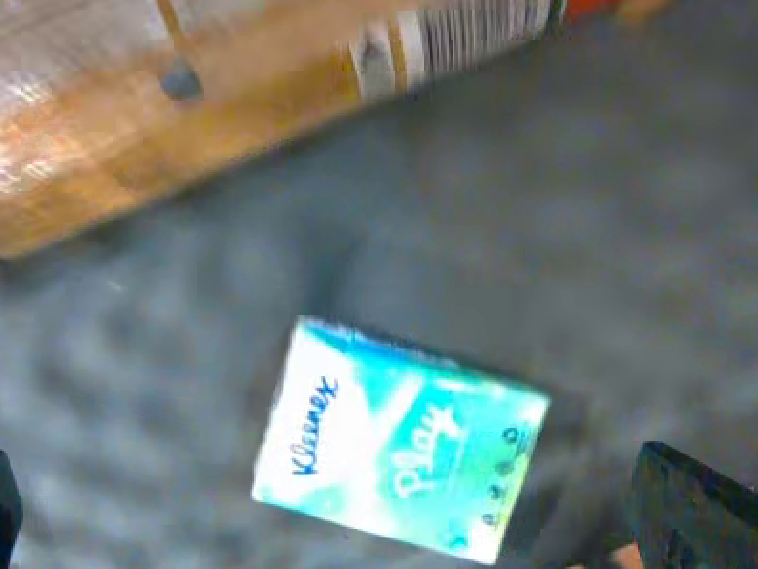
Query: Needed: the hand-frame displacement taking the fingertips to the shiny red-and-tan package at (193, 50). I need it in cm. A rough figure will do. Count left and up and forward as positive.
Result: [3, 5, 9]
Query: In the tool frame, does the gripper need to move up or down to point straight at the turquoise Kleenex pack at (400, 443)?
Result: down
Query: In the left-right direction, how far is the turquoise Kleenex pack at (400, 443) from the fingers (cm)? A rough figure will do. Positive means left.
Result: -2
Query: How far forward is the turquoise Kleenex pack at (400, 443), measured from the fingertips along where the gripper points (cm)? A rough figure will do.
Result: 8
